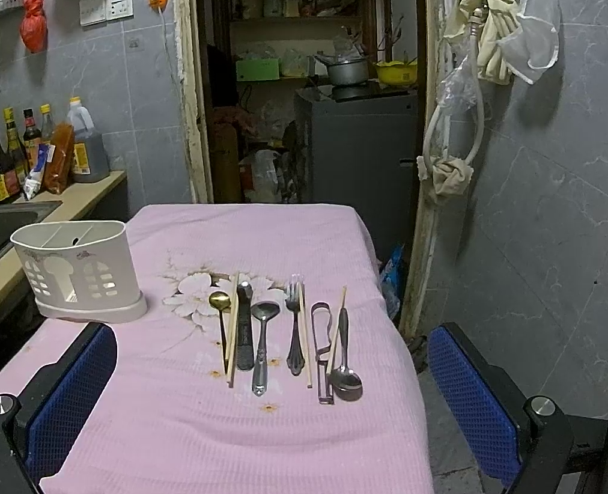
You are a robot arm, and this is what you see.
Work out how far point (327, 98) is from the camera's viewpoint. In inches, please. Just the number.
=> 52.7
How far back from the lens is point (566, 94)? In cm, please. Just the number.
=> 55.1
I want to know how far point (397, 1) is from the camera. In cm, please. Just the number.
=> 155.4
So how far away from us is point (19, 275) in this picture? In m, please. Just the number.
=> 0.527
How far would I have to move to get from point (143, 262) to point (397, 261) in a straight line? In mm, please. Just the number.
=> 1092
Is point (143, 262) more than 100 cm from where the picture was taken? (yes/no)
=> No
